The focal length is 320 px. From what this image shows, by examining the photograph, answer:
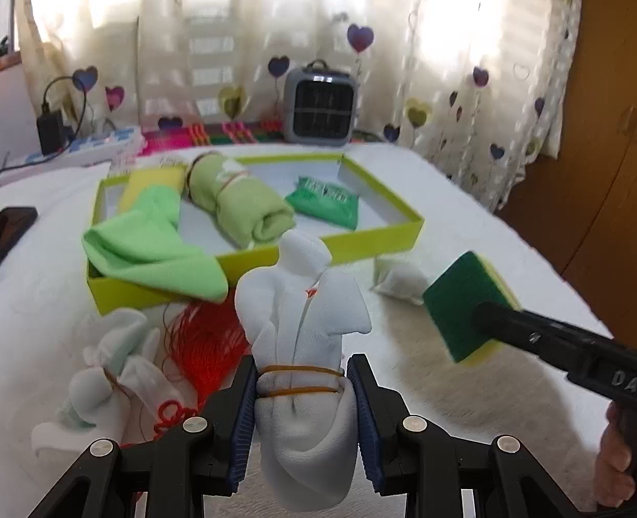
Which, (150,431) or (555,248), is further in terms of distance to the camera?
(555,248)

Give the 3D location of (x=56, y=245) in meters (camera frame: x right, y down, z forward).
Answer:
(-0.238, -0.018, 0.219)

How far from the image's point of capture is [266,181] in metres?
0.34

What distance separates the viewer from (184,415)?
0.450 ft

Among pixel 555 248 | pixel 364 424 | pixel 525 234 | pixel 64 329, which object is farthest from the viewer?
pixel 525 234

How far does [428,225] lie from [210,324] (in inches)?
10.45

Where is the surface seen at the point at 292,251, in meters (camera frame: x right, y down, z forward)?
(-0.010, -0.003, 0.123)

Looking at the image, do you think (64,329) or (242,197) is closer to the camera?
(64,329)

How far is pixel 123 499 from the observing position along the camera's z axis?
50 millimetres

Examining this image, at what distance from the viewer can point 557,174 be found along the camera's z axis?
788mm

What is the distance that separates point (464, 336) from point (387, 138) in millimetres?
592

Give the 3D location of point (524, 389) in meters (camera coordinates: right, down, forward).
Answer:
(0.164, 0.098, 0.195)

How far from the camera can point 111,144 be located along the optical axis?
381 mm

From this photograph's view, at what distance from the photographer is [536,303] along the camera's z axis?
0.28m

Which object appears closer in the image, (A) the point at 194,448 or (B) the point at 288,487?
(A) the point at 194,448

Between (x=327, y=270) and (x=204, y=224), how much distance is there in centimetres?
18.6

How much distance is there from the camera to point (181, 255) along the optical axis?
0.22m

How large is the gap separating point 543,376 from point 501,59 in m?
0.86

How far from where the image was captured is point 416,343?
0.712 ft

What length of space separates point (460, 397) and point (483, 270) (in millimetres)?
88

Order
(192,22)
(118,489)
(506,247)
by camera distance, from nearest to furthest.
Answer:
(118,489) → (506,247) → (192,22)

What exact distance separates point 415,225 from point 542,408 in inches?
7.66

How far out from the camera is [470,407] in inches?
7.06
